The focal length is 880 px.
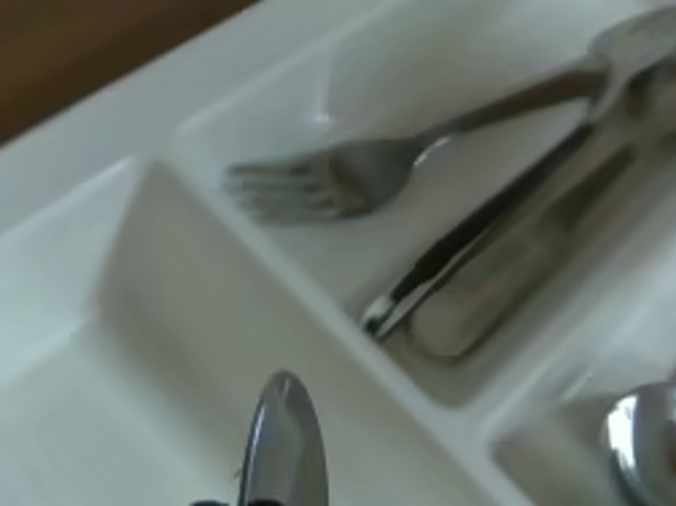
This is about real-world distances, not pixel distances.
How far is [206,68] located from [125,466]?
107mm

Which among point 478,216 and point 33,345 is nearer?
point 33,345

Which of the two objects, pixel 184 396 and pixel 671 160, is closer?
pixel 184 396

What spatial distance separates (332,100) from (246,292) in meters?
0.083

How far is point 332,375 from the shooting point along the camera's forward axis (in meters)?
0.205

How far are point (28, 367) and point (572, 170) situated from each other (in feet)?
0.608

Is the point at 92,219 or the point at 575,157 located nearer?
the point at 92,219

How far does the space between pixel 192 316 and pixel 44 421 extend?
1.83 inches

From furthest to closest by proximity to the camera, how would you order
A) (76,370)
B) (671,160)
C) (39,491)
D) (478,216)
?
(671,160) > (478,216) > (76,370) > (39,491)

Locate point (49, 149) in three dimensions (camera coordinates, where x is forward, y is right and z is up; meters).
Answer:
(0.208, -0.071, 0.025)

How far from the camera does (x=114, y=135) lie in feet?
0.705

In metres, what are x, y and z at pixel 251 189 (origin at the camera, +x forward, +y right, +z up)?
(0.249, -0.025, 0.018)

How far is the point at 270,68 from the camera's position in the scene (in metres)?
0.240

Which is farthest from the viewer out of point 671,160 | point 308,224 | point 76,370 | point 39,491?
point 671,160

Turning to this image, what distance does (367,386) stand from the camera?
0.201m

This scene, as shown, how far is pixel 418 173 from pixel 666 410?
102 millimetres

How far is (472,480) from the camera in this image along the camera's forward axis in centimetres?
19.2

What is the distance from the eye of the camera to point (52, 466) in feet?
0.695

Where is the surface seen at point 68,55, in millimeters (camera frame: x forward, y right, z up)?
(287, -91, 67)

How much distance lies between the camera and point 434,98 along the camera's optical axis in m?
0.306

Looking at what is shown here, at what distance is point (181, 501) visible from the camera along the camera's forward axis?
0.219 metres

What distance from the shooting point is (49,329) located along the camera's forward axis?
0.225 meters

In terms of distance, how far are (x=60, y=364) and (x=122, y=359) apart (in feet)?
0.054
